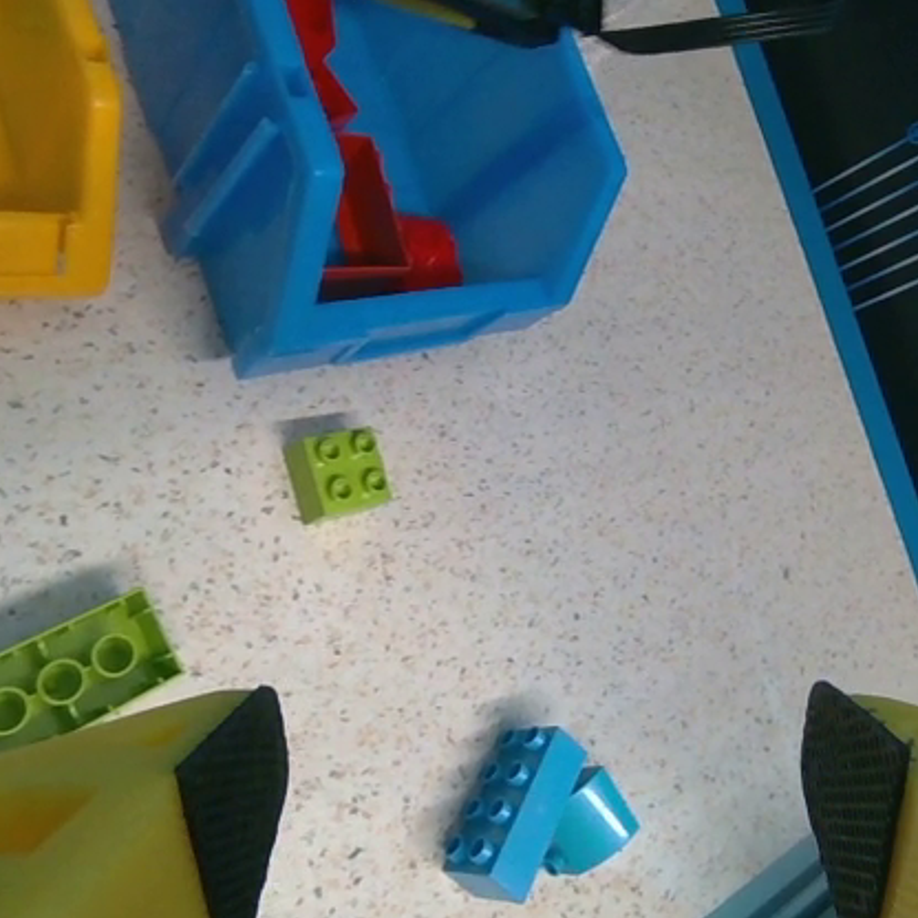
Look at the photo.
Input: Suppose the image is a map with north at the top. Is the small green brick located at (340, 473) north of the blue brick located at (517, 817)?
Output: yes
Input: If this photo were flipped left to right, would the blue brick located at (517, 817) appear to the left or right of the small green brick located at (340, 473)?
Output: left
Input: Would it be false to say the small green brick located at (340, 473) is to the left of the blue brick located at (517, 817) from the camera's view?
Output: no
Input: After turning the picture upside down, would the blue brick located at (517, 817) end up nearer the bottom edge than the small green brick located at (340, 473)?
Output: no
